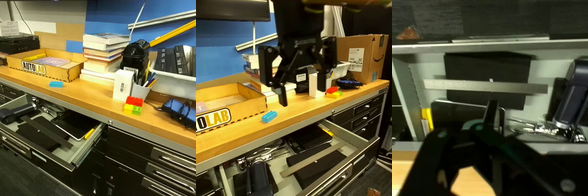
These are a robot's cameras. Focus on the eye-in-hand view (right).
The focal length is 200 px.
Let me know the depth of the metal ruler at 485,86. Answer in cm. 50.4
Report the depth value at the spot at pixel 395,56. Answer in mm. 520
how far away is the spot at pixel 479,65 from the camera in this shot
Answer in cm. 48.7
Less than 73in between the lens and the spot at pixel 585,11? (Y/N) Y.
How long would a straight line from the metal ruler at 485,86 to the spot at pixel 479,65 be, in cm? 5.4
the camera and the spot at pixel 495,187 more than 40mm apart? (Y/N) Y.
